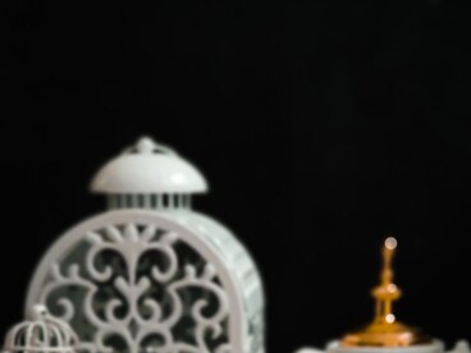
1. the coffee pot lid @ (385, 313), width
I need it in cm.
That'd be about 5.8 cm.
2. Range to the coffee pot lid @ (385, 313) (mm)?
Roughly 1260 mm from the viewpoint.
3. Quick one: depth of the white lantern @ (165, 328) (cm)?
The depth is 129.6 cm.
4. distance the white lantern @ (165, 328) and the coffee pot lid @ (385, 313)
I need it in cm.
Around 15.4 cm, point to point.
